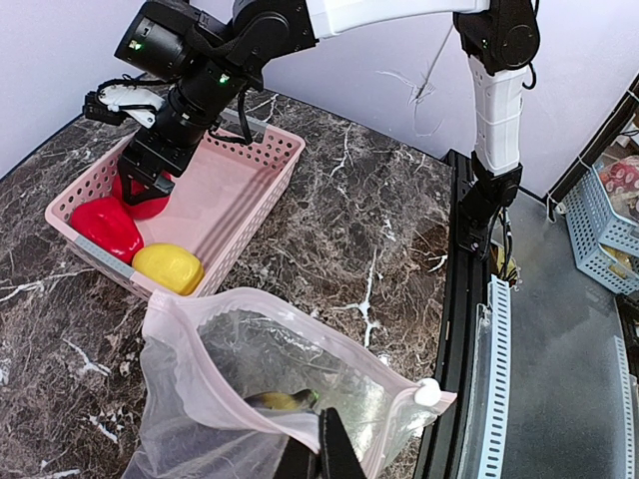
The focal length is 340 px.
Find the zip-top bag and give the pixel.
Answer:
[255,364]

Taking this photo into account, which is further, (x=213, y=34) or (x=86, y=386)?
(x=86, y=386)

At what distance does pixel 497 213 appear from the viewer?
53.4 cm

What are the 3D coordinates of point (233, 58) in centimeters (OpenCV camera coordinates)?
(-6.4, -15.0, 24.9)

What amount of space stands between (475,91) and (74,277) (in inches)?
21.60

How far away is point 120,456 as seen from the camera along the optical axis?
24.8 cm

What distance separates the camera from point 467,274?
50.8cm

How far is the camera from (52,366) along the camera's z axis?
277mm

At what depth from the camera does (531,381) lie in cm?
40.0

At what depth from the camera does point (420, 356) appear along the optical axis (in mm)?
395

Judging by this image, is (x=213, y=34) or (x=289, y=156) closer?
(x=213, y=34)

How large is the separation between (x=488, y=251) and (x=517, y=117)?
0.25m

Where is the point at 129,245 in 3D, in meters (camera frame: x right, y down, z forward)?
(-0.198, 0.006, 0.339)

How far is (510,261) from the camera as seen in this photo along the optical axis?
54.3cm

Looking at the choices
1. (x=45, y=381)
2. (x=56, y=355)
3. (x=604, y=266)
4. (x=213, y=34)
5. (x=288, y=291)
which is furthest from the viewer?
(x=604, y=266)

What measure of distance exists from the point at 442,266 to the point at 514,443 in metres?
0.28

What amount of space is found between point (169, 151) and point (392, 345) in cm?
33.8

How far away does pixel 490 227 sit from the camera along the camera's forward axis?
0.57 meters
